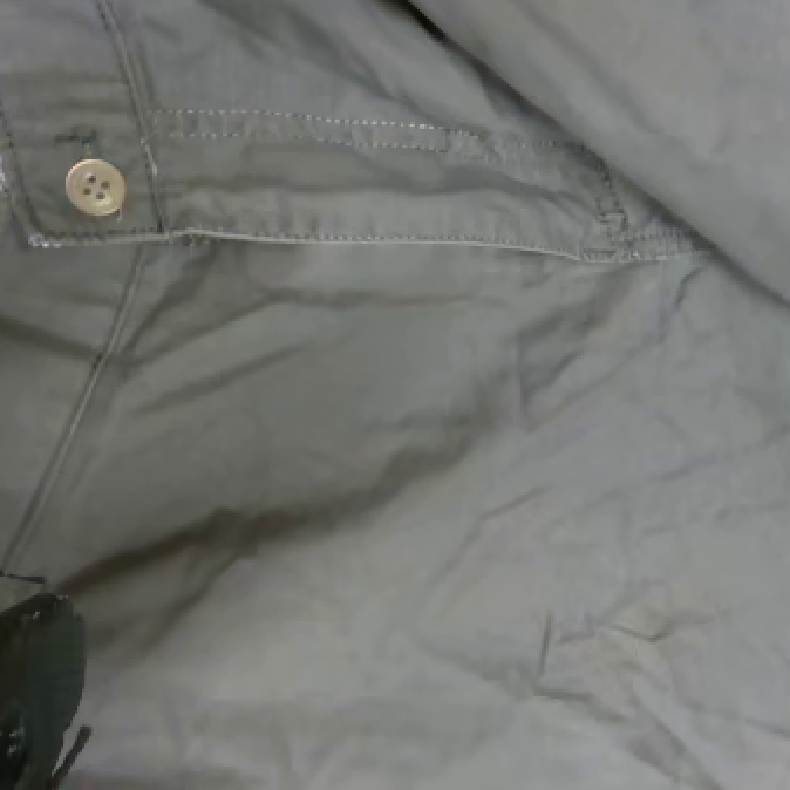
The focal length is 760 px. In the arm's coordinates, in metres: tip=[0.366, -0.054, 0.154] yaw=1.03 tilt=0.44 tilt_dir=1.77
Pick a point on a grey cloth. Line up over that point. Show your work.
Grey cloth: at (547, 371)
Spot straight below the gripper: (280, 393)
Error right in the image: about 0.093 m
Error up in the image: about 0.004 m
Image right, in the arm's axes = (cos(yaw), sin(yaw)) = (cos(1.03), sin(1.03)) = (0.515, 0.857)
Image up, in the arm's axes = (-sin(yaw), cos(yaw)) = (-0.857, 0.515)
Move = error right * image right + error up * image up = 0.093 * (0.515, 0.857) + 0.004 * (-0.857, 0.515) = (0.044, 0.082) m
New position = tip + move = (0.366, -0.054) + (0.044, 0.082) = (0.410, 0.028) m
Length of the move = sqrt(0.044^2 + 0.082^2) = 0.093 m
Lined up to begin with (within 0.02 m)? 0.093 >= 0.02, so no
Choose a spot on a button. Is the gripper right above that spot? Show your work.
Button: at (94, 179)
Spot straight below the gripper: (280, 393)
Error right in the image: about -0.052 m
Error up in the image: about 0.067 m
Image right, in the arm's axes = (cos(yaw), sin(yaw)) = (cos(1.03), sin(1.03)) = (0.515, 0.857)
Image up, in the arm's axes = (-sin(yaw), cos(yaw)) = (-0.857, 0.515)
Move = error right * image right + error up * image up = -0.052 * (0.515, 0.857) + 0.067 * (-0.857, 0.515) = (-0.084, -0.010) m
New position = tip + move = (0.366, -0.054) + (-0.084, -0.010) = (0.282, -0.064) m
Length of the move = sqrt((-0.084)^2 + (-0.010)^2) = 0.085 m
Lined up (within 0.02 m)? 0.085 >= 0.02, so no
